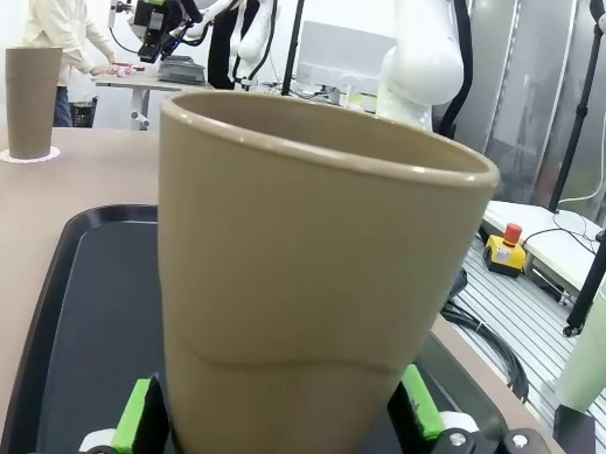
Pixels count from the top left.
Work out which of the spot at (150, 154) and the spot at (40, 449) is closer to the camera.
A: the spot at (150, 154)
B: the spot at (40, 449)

B: the spot at (40, 449)

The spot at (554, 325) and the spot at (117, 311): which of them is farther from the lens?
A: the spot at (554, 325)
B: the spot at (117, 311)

A: the spot at (554, 325)

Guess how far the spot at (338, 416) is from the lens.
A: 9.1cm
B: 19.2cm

A: 9.1cm

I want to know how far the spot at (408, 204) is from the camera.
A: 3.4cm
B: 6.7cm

B: 6.7cm

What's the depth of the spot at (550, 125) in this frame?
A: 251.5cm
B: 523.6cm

A: 251.5cm

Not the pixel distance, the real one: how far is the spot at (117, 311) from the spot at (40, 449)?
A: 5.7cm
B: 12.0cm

B: 12.0cm

